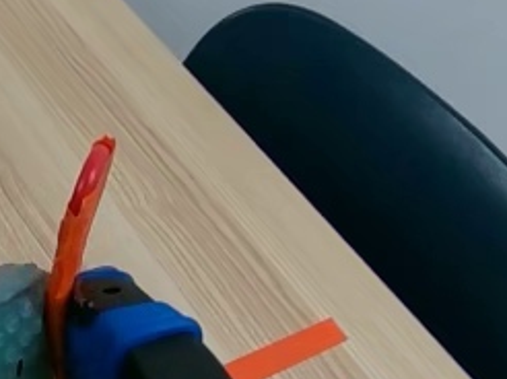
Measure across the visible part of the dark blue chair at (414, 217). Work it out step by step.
Actual size ≈ 12.3 cm
Opposite edges: (367, 261), (493, 146)
Apparent size = sqrt((493 - 367)^2 + (261 - 146)^2) = 171 px
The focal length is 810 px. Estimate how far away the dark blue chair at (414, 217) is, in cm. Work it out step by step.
Distance = focal length * actual size / apparent size = 810 * 12.3 / 171 = 58.3 cm
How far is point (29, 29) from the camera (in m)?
0.678
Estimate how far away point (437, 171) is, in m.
0.596
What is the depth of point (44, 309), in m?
0.124
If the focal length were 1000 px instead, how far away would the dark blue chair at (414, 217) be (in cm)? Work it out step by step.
Distance = focal length * actual size / apparent size = 1000 * 12.3 / 171 = 71.9 cm
